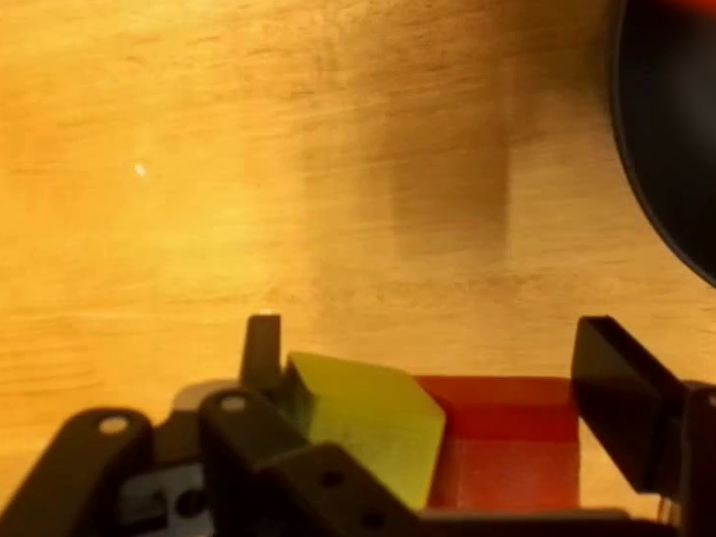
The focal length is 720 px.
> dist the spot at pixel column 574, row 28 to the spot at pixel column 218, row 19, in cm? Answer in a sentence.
The distance separating the spot at pixel column 574, row 28 and the spot at pixel column 218, row 19 is roughly 12.2 cm.
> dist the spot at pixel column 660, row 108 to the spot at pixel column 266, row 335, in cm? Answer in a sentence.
The distance separating the spot at pixel column 660, row 108 and the spot at pixel column 266, row 335 is roughly 16.6 cm.
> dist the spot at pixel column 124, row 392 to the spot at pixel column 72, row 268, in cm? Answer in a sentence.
The distance separating the spot at pixel column 124, row 392 and the spot at pixel column 72, row 268 is roughly 6.3 cm.
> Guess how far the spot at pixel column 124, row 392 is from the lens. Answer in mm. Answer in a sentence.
Looking through the camera, the spot at pixel column 124, row 392 is about 319 mm away.
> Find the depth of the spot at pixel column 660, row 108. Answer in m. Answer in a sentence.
From the lens, the spot at pixel column 660, row 108 is about 0.244 m away.
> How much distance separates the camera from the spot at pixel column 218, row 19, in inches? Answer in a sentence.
Along the camera's viewing axis, the spot at pixel column 218, row 19 is 9.9 in out.
